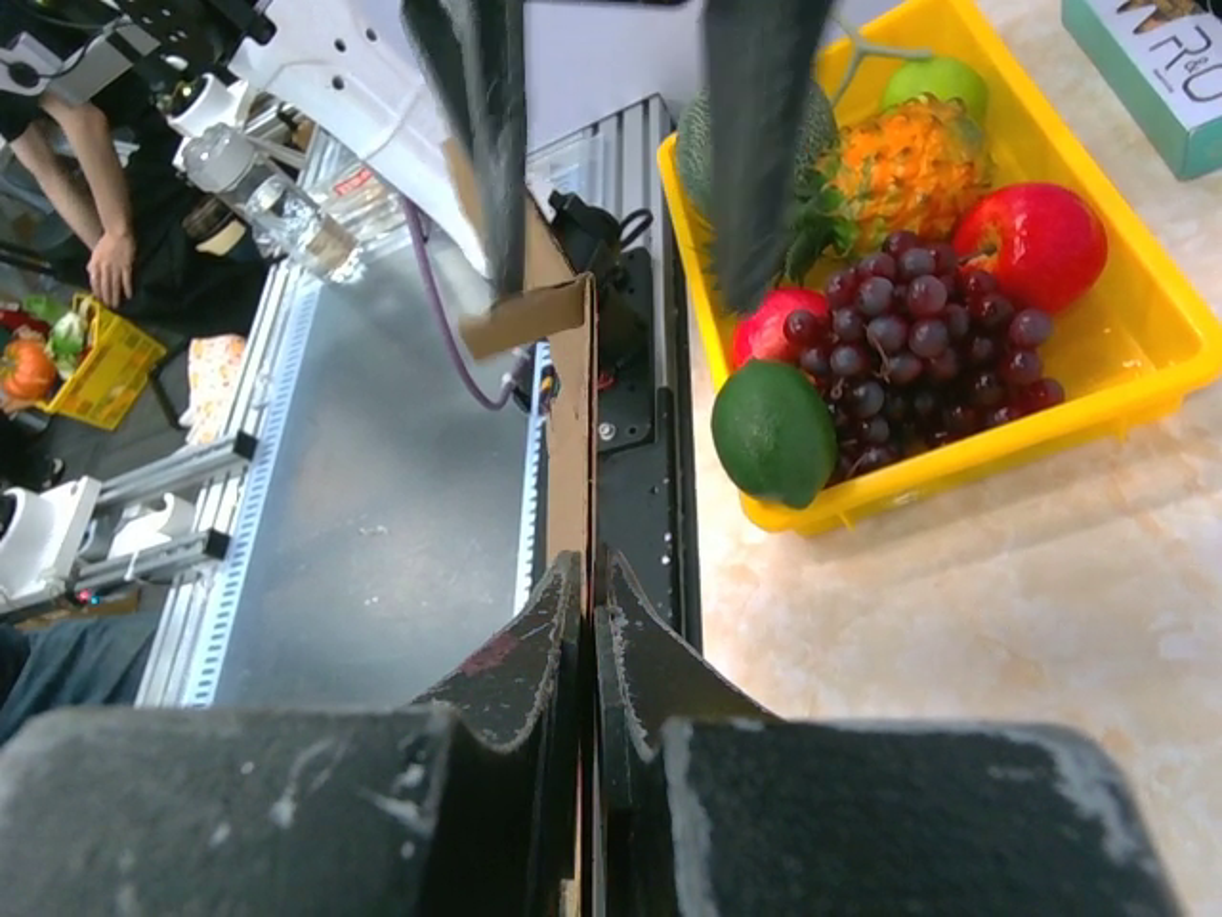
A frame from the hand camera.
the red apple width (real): 8 cm
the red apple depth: 40 cm
